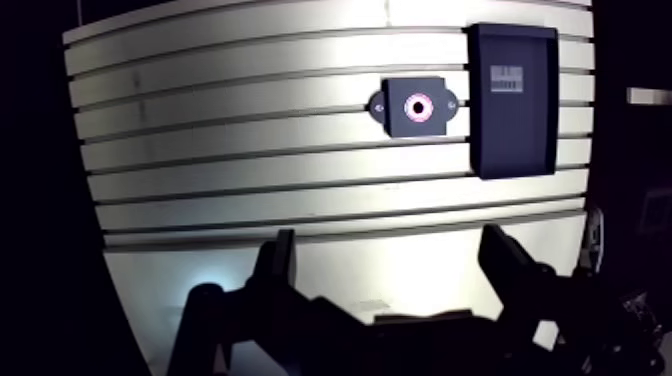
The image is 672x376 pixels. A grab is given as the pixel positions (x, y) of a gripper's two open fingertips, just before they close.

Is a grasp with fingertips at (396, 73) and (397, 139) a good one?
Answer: Yes

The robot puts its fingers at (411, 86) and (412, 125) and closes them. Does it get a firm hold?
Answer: No

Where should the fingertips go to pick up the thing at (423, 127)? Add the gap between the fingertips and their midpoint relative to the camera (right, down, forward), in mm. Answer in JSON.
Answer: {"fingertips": [[413, 71], [415, 139]], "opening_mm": 90, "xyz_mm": [120, -112, 479]}

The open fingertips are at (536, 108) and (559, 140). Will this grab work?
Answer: Yes

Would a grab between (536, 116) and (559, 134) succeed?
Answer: Yes

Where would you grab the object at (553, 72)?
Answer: [[536, 95], [561, 80]]

